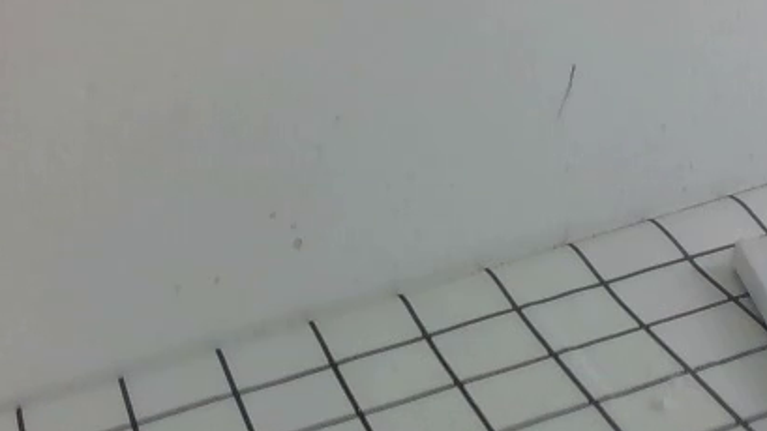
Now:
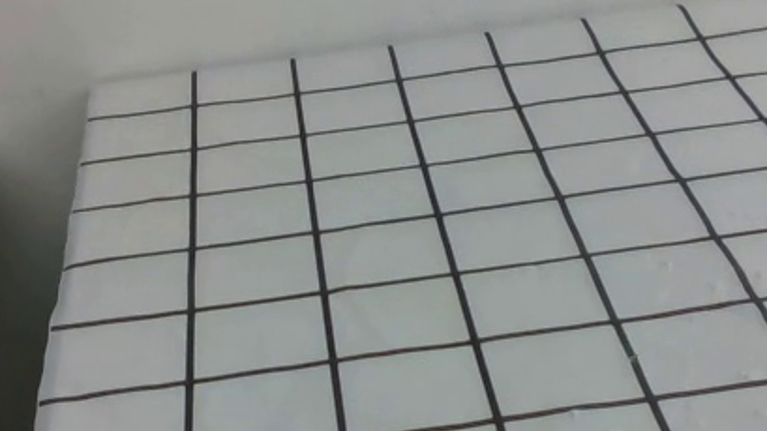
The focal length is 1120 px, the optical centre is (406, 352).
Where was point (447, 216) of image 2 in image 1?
out of view
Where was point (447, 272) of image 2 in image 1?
out of view
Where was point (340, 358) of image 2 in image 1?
out of view
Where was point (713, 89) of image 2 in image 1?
[443, 400]
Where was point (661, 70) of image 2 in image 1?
[392, 381]
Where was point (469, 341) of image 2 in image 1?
out of view
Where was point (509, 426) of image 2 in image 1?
out of view
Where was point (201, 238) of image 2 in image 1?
out of view
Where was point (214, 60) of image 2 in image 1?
out of view
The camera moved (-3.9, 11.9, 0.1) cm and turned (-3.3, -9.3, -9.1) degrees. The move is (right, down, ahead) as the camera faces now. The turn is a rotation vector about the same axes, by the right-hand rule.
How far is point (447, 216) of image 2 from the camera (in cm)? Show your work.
Match in image 1: out of view, so can't triangulate
Estimated depth ≈ 44.2 cm
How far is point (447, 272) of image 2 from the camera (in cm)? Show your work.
Match in image 1: out of view, so can't triangulate
Estimated depth ≈ 41.3 cm
